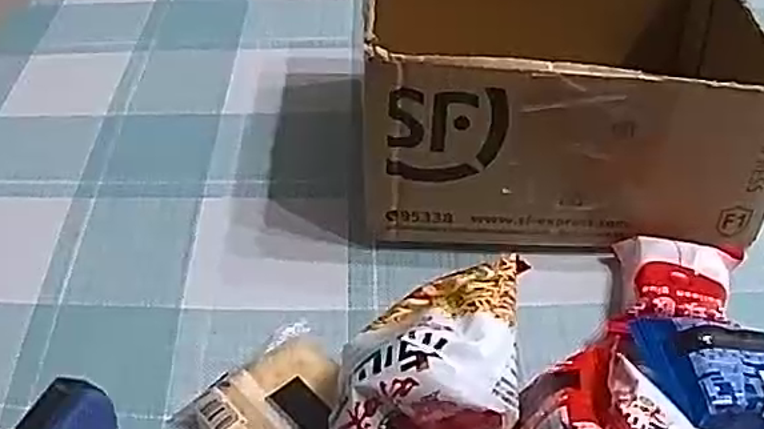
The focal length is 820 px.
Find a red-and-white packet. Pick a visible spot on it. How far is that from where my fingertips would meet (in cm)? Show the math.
Where the fingertips would meet: at (453, 367), depth ≈ 13.1 cm
Red-and-white packet: at (676, 277), depth ≈ 36.3 cm
Ahead = object depth - fingertip depth = 36.3 - 13.1 = 23.2 cm
Right of the fingertips ≈ 10.1 cm
Down from the fingertips ≈ 2.2 cm
Total distance = √(ahead² + right² + down²) = √(23.2² + 10.1² + 2.2²) = 25.4 cm
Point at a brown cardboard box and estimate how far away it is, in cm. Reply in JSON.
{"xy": [567, 117], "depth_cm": 35.1}
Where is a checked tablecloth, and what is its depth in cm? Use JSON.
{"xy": [104, 175], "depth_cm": 43.0}
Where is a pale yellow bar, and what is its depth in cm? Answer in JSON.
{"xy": [264, 415], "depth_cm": 30.0}
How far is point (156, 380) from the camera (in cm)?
32.7
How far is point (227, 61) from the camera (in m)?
0.525
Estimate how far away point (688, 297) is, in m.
0.351
